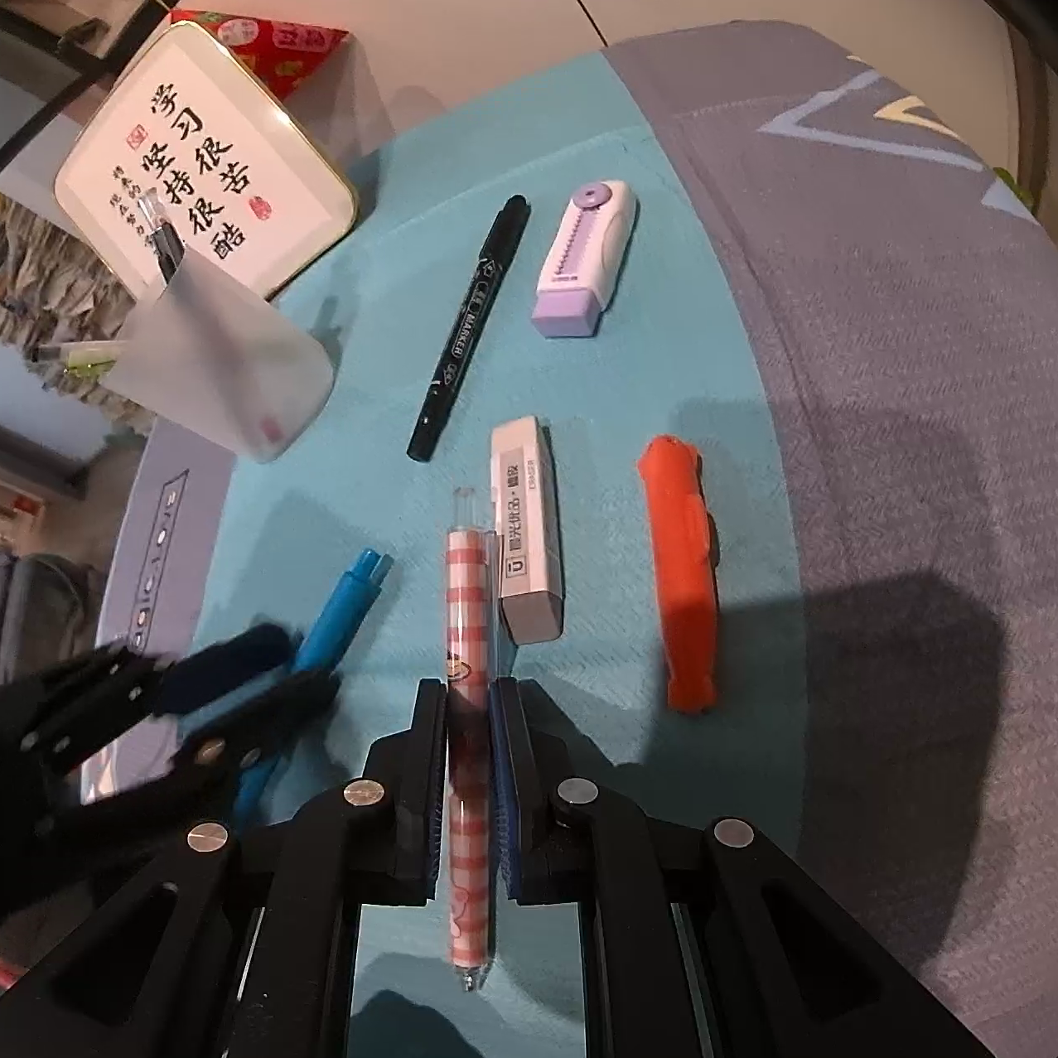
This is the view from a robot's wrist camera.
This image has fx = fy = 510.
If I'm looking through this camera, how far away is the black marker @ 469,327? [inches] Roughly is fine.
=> Roughly 7 inches
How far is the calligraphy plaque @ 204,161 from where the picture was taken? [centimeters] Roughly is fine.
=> Roughly 24 centimeters
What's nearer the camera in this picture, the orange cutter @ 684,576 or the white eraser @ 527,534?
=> The orange cutter
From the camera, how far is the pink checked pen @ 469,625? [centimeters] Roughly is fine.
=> Roughly 13 centimeters
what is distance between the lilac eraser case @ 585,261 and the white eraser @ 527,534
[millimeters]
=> Roughly 98 millimeters
